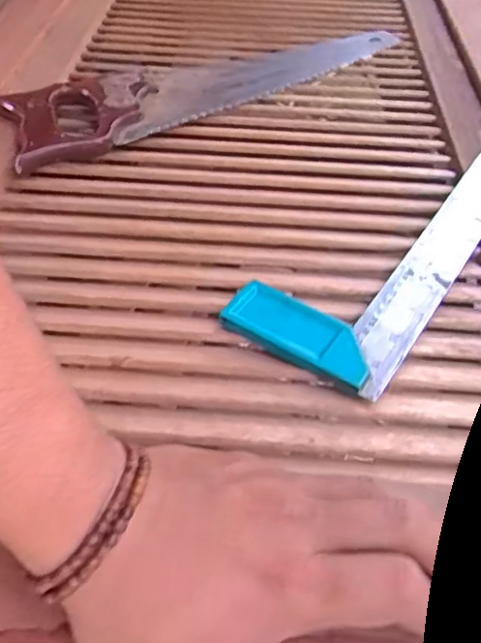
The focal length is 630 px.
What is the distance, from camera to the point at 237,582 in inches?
8.68

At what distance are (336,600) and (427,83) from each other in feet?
1.81

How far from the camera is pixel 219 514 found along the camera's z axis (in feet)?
0.77

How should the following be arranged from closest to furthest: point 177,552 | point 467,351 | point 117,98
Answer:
point 177,552
point 467,351
point 117,98

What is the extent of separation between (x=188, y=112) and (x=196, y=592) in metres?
0.46

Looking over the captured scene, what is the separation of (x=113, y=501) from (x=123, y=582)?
2.7 centimetres

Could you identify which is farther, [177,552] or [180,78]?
[180,78]

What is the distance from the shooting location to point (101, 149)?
534 millimetres

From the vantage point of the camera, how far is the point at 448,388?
1.245ft

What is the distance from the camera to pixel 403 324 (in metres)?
0.40

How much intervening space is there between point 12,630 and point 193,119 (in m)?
0.46

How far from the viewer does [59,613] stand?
25.1cm

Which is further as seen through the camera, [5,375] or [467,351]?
[467,351]

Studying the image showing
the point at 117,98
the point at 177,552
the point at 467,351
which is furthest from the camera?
the point at 117,98

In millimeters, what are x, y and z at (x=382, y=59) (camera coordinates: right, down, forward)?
(157, -289, 680)

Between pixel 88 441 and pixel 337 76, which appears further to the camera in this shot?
pixel 337 76

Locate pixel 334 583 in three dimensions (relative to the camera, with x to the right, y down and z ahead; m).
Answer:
(0.032, 0.090, 0.221)

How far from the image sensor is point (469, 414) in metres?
0.36

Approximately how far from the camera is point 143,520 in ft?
0.76

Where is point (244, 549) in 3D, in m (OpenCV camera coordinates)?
(0.001, 0.080, 0.226)

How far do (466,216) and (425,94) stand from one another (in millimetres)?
219

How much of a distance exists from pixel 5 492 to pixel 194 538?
67 millimetres

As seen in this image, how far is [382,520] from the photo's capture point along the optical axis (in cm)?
23.9
